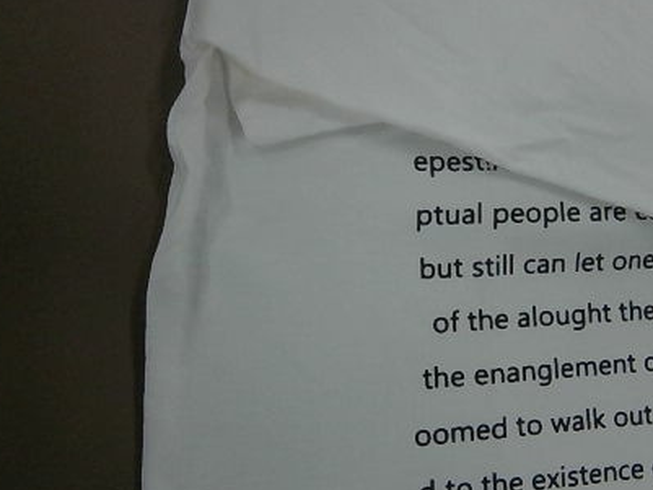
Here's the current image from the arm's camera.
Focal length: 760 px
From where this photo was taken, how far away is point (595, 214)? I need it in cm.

Around 32.2 centimetres.

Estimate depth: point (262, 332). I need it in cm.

Around 29.9 centimetres.

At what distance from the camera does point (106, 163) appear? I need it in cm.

Around 29.8 centimetres.

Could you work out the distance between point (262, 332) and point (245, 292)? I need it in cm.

Around 1.7 centimetres.

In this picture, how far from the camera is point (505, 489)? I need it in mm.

Around 308 millimetres.

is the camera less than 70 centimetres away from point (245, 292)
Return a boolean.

True

